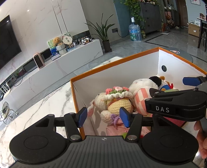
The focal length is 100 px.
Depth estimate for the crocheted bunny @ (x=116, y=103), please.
18.6 centimetres from the camera.
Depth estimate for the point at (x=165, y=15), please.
275.0 centimetres from the camera.
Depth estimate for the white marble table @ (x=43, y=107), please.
34.6 centimetres from the camera.
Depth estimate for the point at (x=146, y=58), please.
26.2 centimetres from the camera.
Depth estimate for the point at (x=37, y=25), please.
98.6 centimetres from the camera.
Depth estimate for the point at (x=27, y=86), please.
107.7 centimetres from the camera.
